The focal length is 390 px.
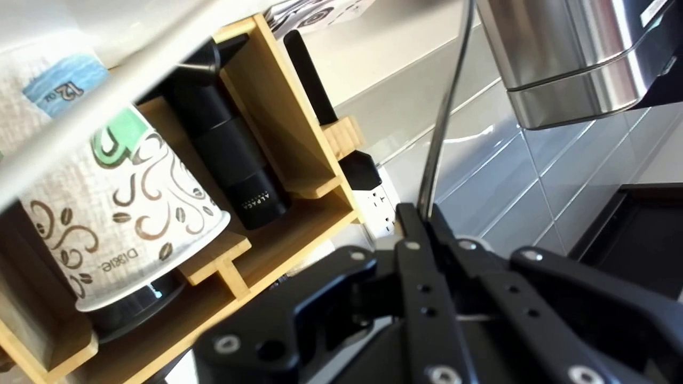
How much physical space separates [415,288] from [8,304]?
282mm

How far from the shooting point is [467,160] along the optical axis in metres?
0.64

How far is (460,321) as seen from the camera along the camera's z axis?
0.319ft

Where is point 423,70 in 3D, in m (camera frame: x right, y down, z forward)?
(0.119, -0.185, 0.587)

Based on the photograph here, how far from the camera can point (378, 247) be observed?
524mm

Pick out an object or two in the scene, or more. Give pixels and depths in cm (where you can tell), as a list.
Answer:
- wooden organiser [277,106]: 35.3 cm
- paper cup [133,202]: 18.0 cm
- blurred white bar [114,95]

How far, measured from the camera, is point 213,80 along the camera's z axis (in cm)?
27.6

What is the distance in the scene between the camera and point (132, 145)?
0.18 m

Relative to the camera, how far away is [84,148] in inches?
6.80

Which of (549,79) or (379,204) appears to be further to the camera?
(379,204)

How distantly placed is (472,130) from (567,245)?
0.36 meters

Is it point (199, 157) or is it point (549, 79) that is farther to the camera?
point (549, 79)

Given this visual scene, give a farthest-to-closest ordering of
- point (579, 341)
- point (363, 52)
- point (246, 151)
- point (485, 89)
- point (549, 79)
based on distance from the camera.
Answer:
point (485, 89), point (363, 52), point (549, 79), point (246, 151), point (579, 341)

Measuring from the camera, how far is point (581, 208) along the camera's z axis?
33.00 inches

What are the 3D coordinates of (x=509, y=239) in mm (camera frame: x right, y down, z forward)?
(298, 83, 705)

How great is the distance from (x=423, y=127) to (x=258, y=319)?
530 millimetres

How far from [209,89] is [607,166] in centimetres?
92.0

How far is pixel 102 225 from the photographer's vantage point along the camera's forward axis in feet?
0.57
